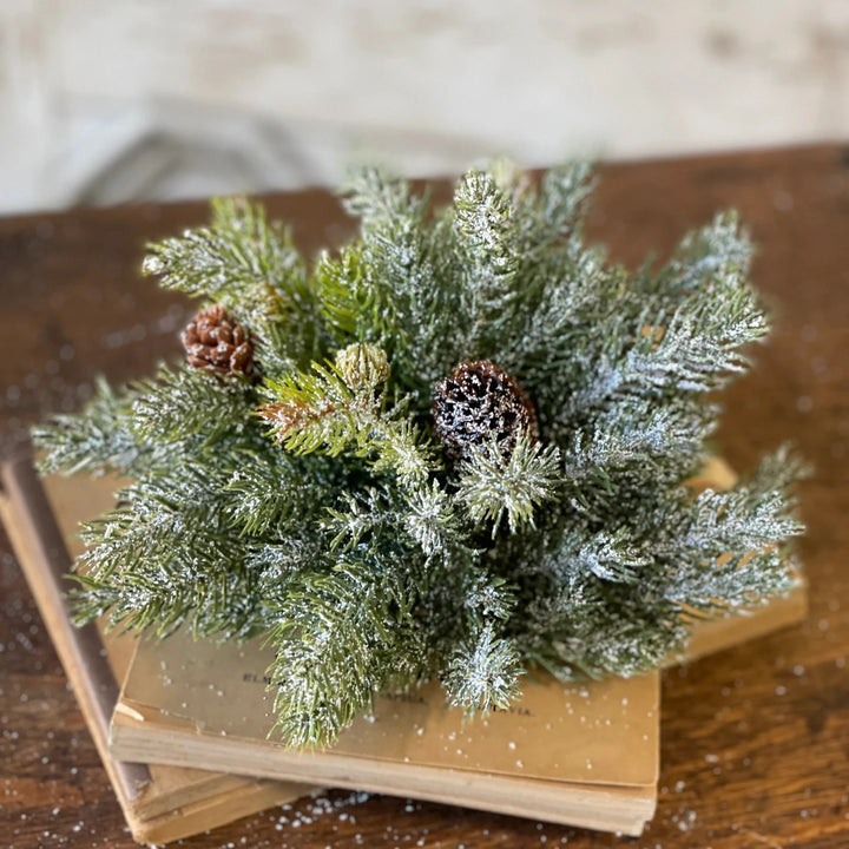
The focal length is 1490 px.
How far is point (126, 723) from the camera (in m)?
0.533
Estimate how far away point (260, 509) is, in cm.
49.3
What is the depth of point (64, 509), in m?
0.615
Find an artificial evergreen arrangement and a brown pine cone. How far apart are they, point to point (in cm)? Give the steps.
Artificial evergreen arrangement: pixel (432, 447), depth ~ 50.1 cm
Brown pine cone: pixel (481, 410), depth ~ 49.2 cm
Difference in the image plane ~ 2.0 cm
Depth difference = 50.1 - 49.2 = 0.9 cm
Straight-line distance = sqrt(difference in the image plane**2 + depth difference**2) = sqrt(2.0**2 + 0.9**2) = 2.2 cm
